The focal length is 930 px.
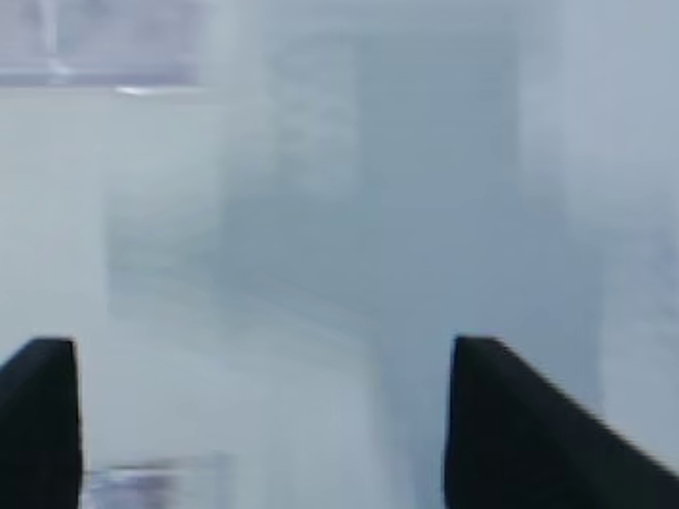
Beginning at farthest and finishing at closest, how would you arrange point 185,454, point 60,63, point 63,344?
point 185,454 > point 60,63 > point 63,344

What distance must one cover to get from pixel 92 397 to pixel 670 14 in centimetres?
20.1

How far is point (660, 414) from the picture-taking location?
29.8 cm

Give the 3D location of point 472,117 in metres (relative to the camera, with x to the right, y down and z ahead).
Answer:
(0.038, -0.040, 0.273)

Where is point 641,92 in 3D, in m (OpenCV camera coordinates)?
(0.089, -0.048, 0.281)

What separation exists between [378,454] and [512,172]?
0.093 m

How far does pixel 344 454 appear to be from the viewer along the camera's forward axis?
0.281 metres

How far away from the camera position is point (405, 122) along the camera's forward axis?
0.885 feet

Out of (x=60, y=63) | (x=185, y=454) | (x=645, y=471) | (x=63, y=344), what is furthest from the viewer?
(x=185, y=454)

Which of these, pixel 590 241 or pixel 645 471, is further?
pixel 590 241

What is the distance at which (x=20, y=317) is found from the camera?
257 mm

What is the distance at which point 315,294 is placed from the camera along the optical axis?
27.2 cm

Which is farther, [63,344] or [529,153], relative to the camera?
[529,153]

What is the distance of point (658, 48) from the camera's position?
0.280m

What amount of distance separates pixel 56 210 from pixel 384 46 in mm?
104

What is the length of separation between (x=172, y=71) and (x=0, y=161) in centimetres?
5.3

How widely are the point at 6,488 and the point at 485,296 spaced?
0.682 feet

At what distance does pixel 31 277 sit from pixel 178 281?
0.135 ft

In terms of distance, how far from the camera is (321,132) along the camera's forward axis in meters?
0.265

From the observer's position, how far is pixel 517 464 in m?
0.096

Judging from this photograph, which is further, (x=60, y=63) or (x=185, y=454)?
(x=185, y=454)

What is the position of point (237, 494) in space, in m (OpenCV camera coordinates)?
(-0.030, 0.071, 0.277)

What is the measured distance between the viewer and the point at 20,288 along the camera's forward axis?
0.256m
